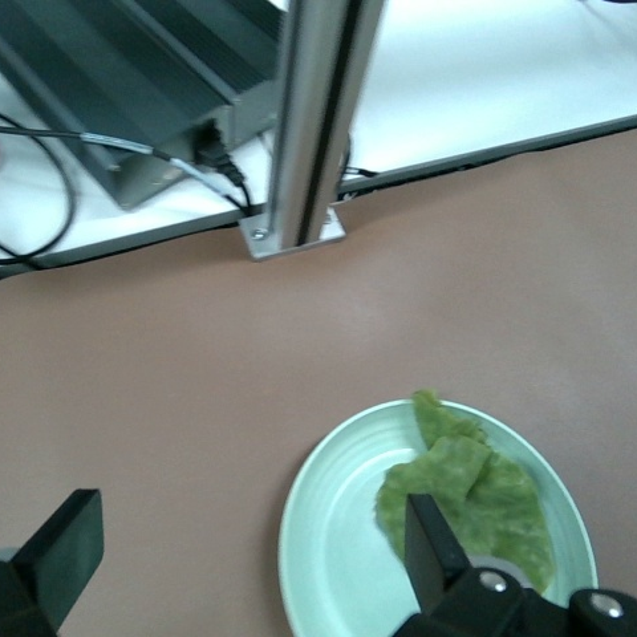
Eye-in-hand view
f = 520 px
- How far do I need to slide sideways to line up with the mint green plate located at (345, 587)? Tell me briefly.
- About 4.7 cm to the right, I think.
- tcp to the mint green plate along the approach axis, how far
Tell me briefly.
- Something like 14.7 cm.
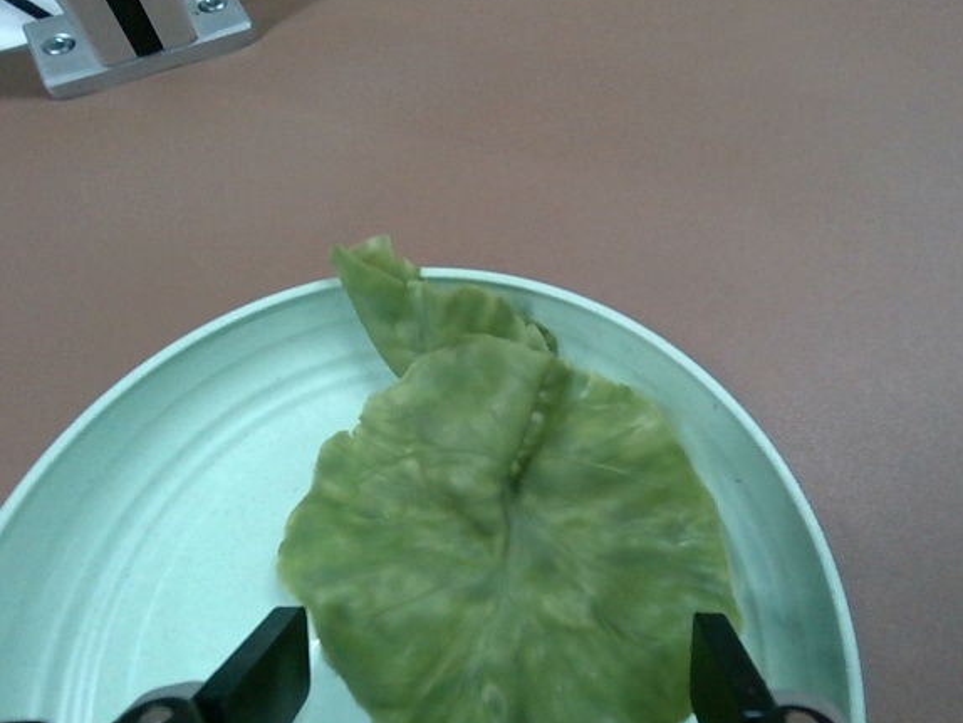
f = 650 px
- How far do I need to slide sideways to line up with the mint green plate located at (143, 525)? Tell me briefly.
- About 9.4 cm to the left, I think.
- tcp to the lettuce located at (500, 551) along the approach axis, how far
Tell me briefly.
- Something like 0.7 cm.
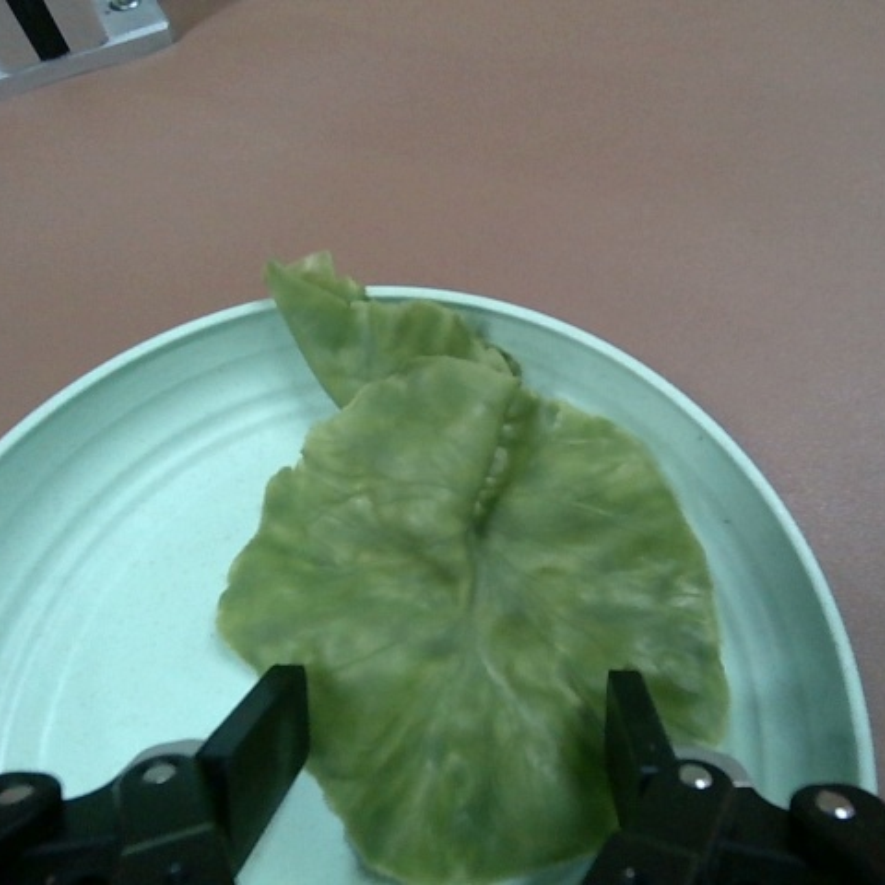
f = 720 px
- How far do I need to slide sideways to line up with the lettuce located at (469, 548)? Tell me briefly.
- About 0.3 cm to the right, I think.
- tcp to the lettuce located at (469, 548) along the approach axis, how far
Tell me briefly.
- Something like 0.7 cm.
